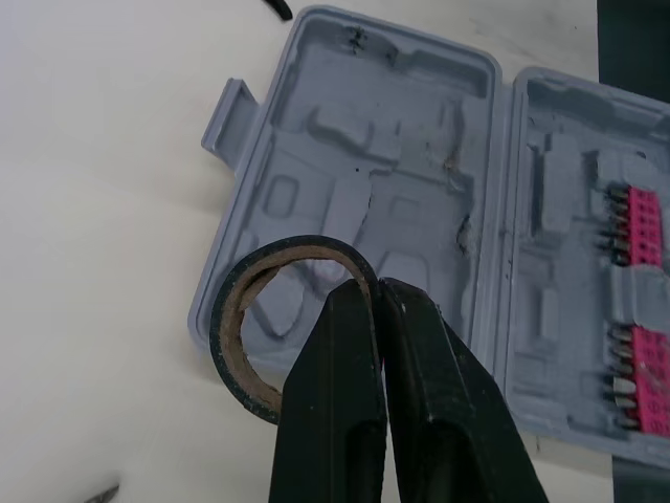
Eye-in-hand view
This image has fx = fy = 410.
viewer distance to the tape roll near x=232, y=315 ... 9.1 centimetres
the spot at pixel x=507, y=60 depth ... 26.2 centimetres
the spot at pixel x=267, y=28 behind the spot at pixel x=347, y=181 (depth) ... 4.4 centimetres
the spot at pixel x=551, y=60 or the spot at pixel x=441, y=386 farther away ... the spot at pixel x=551, y=60
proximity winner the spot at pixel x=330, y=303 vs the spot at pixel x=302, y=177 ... the spot at pixel x=330, y=303
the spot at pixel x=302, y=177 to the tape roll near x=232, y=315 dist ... 12.1 centimetres
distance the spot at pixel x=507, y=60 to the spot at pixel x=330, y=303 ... 25.2 centimetres
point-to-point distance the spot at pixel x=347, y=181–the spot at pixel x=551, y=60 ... 17.8 centimetres
